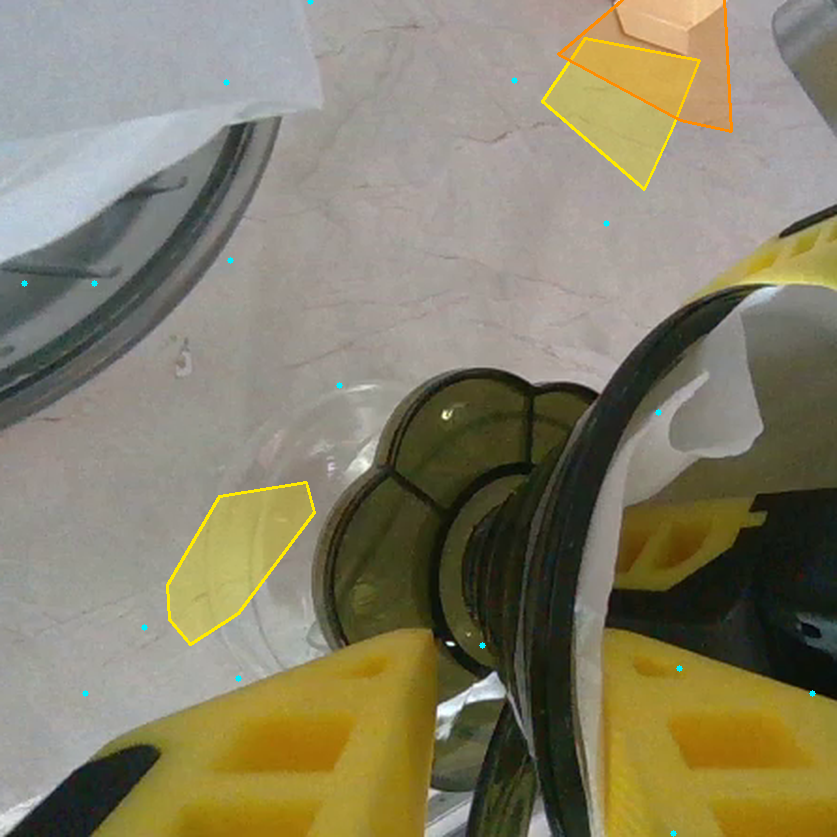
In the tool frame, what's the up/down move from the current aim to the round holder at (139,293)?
up 5.0 centimetres
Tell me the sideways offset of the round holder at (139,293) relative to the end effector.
left 3.6 centimetres
